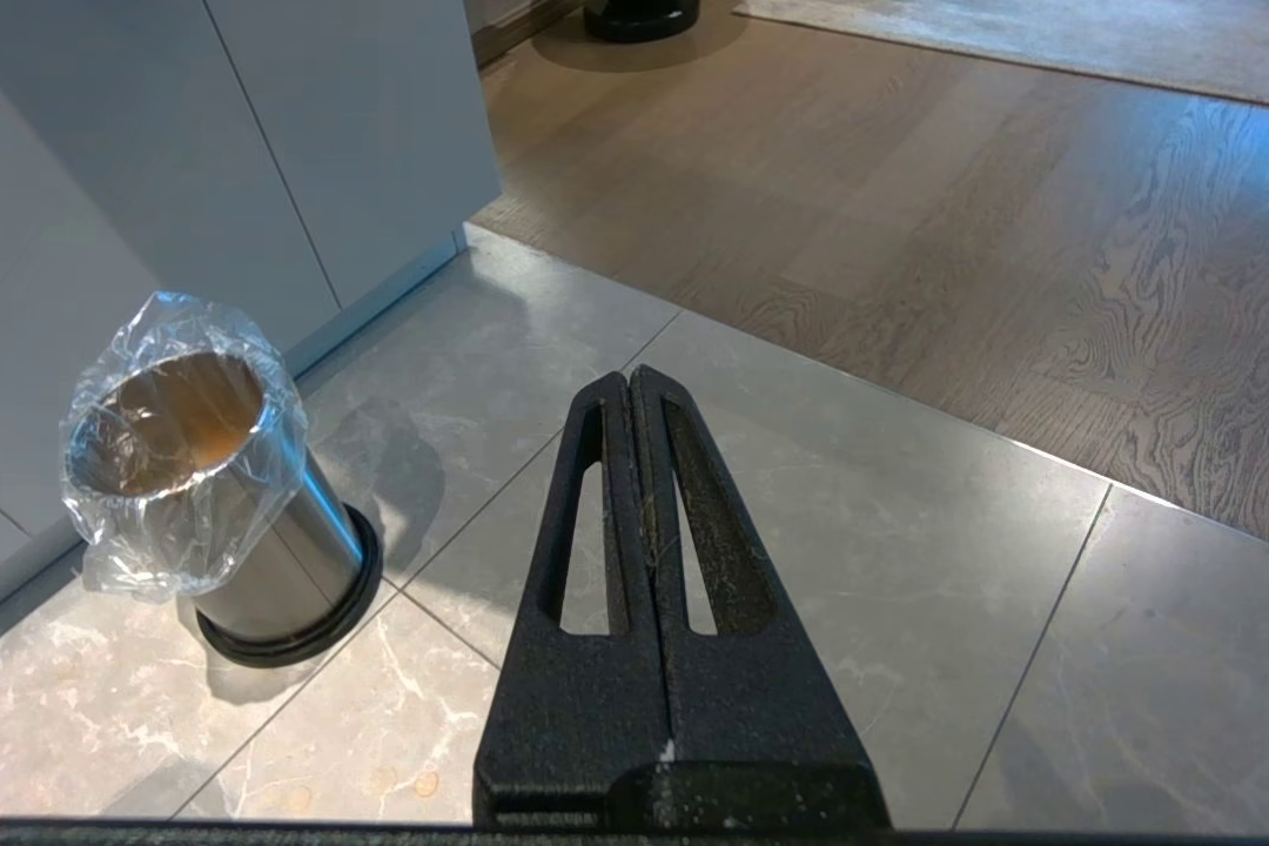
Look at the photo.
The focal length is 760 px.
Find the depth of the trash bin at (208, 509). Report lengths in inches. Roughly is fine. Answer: 26 in
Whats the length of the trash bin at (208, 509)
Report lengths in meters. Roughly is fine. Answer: 0.37 m
